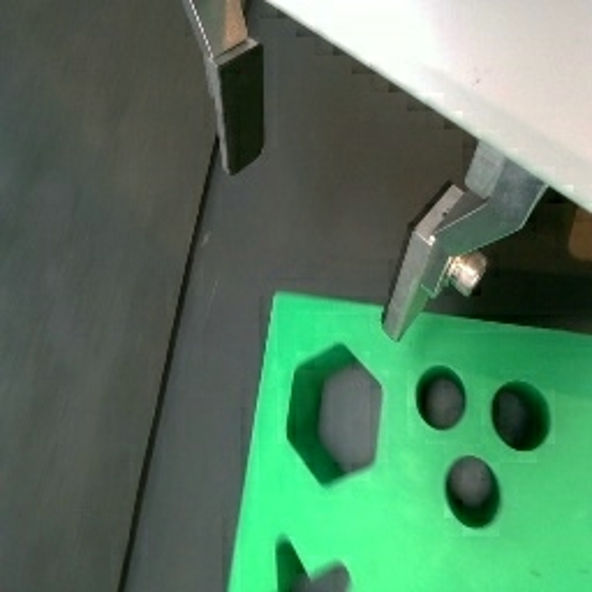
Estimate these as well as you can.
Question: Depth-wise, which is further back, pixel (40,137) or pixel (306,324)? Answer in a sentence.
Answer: That's pixel (40,137).

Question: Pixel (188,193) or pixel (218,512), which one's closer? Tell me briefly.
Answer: pixel (218,512)

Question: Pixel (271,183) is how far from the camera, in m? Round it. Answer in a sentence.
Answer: Its depth is about 0.29 metres.

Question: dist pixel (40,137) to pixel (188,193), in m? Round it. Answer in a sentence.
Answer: It comes to 0.11 metres.

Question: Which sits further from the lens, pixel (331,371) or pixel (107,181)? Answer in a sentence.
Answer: Pixel (107,181) is deeper.

